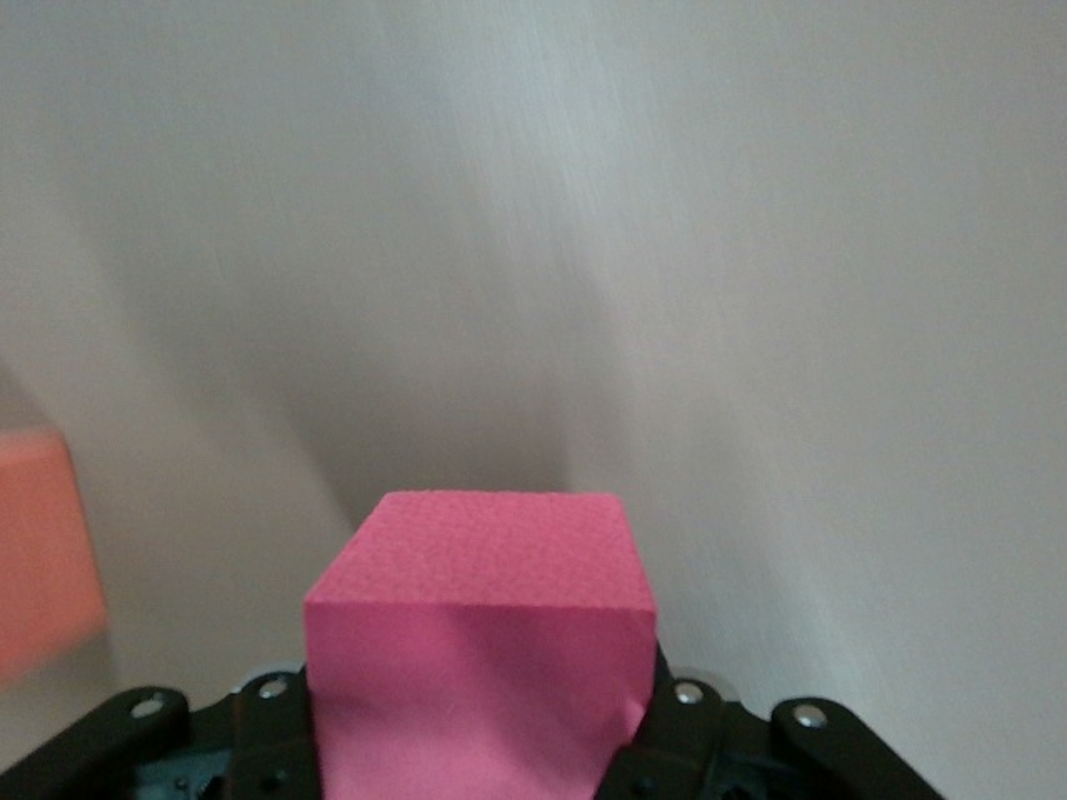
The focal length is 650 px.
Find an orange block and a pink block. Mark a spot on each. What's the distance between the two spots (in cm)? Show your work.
Orange block: at (54, 609), depth ≈ 19.8 cm
Pink block: at (479, 625), depth ≈ 10.8 cm
Offset in the image plane ≈ 14.2 cm
Depth offset = 19.8 - 10.8 = 9.0 cm
Distance = √(offset in the image plane² + depth offset²) = √(14.2² + 9.0²) = 16.8 cm
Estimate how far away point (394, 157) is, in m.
0.191
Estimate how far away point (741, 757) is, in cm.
10.4
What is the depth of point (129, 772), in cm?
9.6
